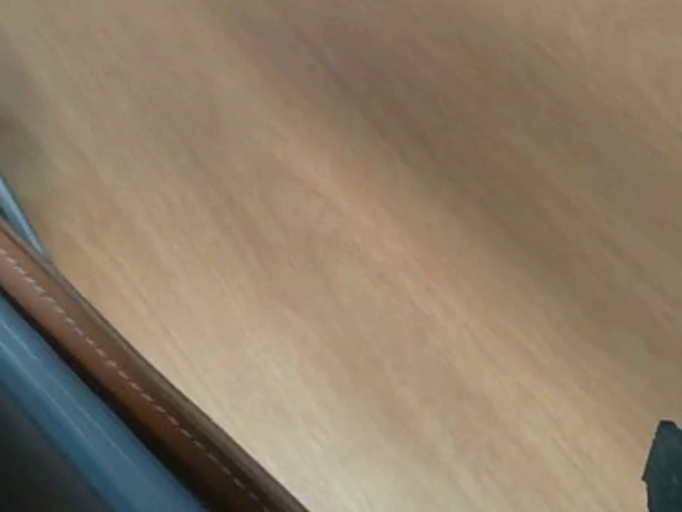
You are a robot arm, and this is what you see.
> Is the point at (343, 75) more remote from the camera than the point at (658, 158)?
Yes.
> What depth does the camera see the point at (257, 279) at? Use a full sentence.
The depth at the point at (257, 279) is 432 mm.
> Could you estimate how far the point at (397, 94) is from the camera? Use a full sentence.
Relative to the camera, the point at (397, 94) sits at a depth of 427 mm.
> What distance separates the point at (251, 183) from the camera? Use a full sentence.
In camera coordinates, the point at (251, 183) has a depth of 446 mm.
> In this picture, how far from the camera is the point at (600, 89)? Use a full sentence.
Seen from the camera, the point at (600, 89) lies at a depth of 390 mm.
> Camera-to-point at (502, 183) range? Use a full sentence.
From the look of it, the point at (502, 183) is 397 mm from the camera.
